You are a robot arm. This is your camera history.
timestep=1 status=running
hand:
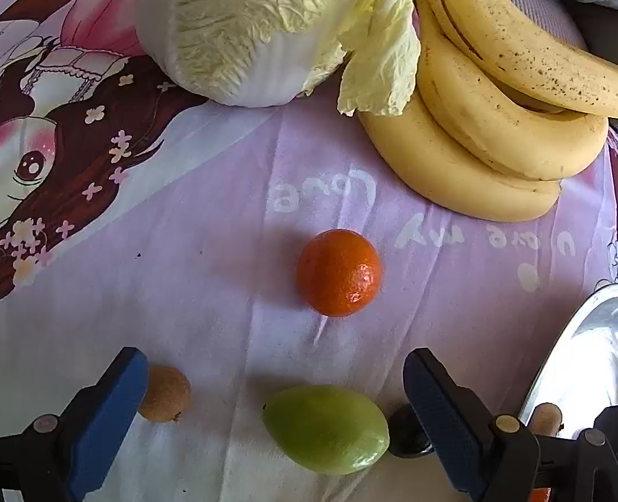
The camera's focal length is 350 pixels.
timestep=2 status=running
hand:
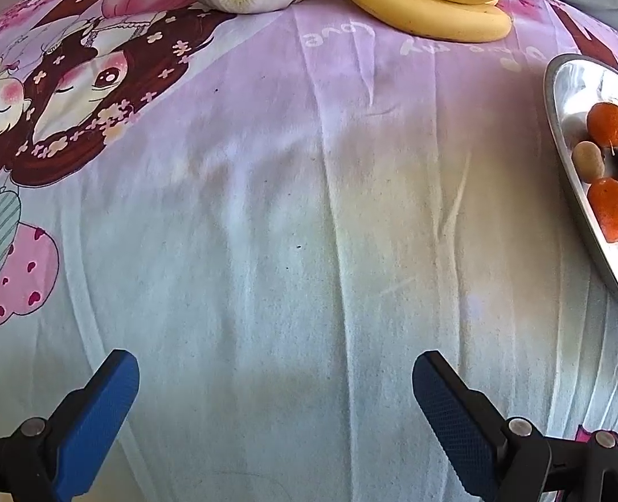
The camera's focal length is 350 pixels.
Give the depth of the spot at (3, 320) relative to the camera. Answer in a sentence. From where the picture was taken, the spot at (3, 320) is about 136 millimetres away.
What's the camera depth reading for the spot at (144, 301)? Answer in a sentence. Along the camera's viewing axis, the spot at (144, 301) is 145 millimetres out.
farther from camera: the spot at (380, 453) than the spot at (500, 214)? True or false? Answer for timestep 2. false
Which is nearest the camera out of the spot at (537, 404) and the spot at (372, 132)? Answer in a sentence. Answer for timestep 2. Of the spot at (537, 404) and the spot at (372, 132), the lower depth value goes to the spot at (537, 404).
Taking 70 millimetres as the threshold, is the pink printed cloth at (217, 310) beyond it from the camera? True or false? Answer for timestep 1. true
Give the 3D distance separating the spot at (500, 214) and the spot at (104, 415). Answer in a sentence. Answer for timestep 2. A straight line from the spot at (500, 214) to the spot at (104, 415) would be 191 millimetres long.
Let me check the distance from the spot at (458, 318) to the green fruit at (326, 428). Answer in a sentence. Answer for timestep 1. The distance separating the spot at (458, 318) and the green fruit at (326, 428) is roughly 93 millimetres.
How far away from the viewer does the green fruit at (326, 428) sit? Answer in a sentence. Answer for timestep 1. The green fruit at (326, 428) has a depth from the camera of 123 millimetres.
